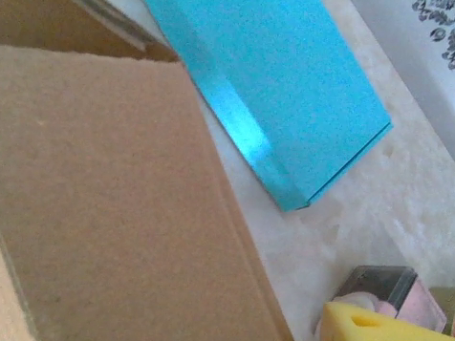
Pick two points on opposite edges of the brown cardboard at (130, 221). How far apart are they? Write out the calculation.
Real size ~ 3.9 cm
Edges: (11, 269), (228, 183)
Size in the image = sqrt((228 - 11)**2 + (269 - 183)**2) = 233 px
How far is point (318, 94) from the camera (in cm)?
29.1
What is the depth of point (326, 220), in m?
0.31
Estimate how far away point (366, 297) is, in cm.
27.0
